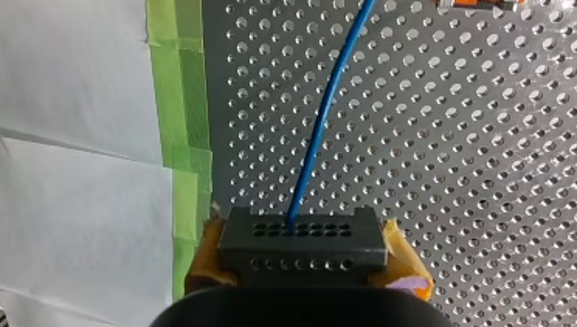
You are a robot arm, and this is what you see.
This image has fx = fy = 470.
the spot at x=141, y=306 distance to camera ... 22.0 in
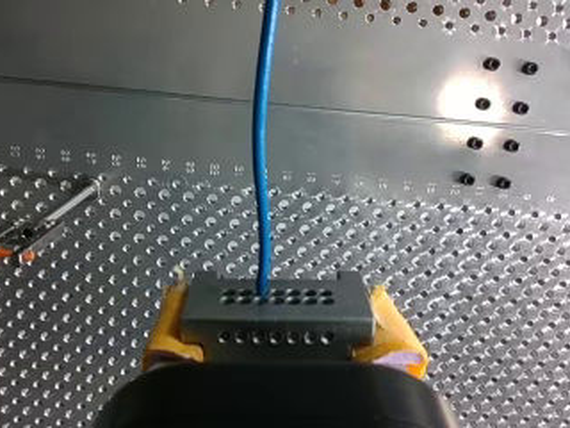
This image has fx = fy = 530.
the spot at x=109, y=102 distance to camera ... 16.5 in
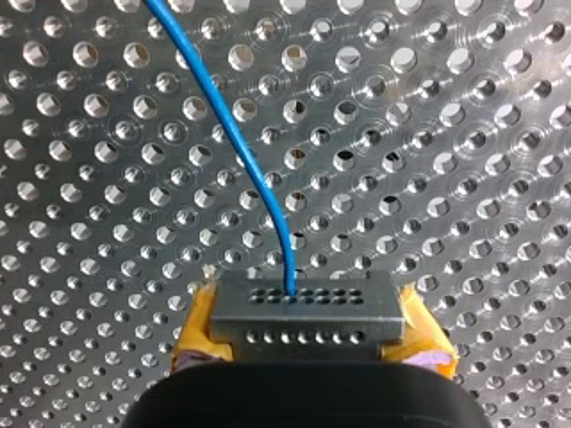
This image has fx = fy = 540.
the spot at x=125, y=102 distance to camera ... 8.6 in
